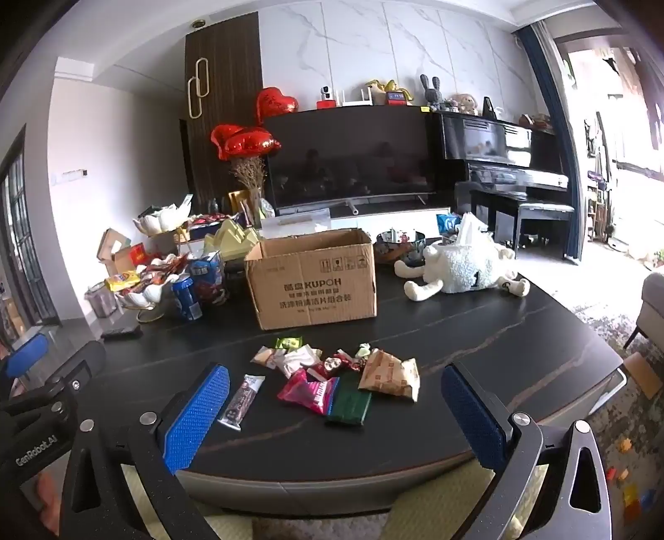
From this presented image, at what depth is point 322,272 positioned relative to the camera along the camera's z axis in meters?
0.45

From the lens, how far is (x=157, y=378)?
14.74 inches

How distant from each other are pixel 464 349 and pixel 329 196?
1.63 metres

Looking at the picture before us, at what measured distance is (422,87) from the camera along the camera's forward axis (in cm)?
160.2

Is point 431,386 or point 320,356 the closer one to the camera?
point 431,386

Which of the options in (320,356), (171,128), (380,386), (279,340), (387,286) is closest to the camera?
(380,386)

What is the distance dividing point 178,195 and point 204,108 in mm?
2075

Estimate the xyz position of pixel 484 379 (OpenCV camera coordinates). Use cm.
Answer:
(22.5, 15.7, 30.6)

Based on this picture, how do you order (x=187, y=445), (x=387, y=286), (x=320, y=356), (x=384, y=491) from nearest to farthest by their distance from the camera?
(x=187, y=445) < (x=384, y=491) < (x=320, y=356) < (x=387, y=286)

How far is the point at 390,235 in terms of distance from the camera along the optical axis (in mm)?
744

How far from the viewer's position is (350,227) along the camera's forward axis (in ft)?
5.35

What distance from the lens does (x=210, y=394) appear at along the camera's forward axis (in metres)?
0.09

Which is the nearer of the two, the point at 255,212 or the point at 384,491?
the point at 384,491

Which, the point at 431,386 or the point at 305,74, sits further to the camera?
the point at 305,74

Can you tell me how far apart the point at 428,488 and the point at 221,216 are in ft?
6.07

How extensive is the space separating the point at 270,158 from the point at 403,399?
1.79 m

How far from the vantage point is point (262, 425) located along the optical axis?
0.29m

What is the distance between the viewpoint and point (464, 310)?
1.561 ft

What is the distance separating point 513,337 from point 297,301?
1.345 ft

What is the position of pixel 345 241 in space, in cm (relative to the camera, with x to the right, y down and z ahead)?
(3.0, -6.4, 57.8)

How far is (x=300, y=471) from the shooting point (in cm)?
22.3

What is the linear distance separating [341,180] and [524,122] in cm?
178.5

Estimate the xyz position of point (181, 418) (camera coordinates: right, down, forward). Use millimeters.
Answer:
(-52, 50, 66)
